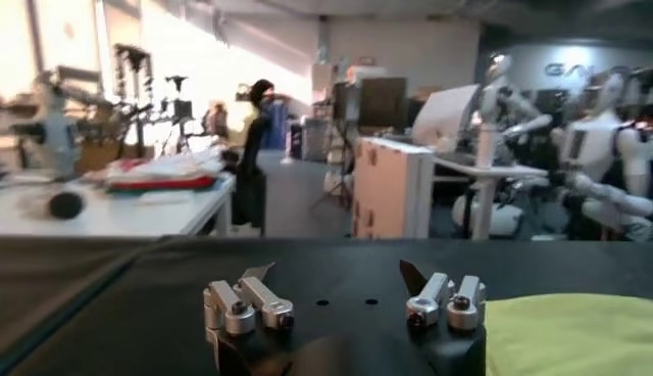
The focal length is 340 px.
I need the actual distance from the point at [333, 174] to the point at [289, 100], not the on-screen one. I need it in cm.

366.5 cm

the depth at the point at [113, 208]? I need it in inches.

29.9 in

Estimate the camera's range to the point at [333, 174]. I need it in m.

4.212 m

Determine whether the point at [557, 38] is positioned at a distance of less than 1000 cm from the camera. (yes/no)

yes

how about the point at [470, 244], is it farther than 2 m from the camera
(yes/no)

no

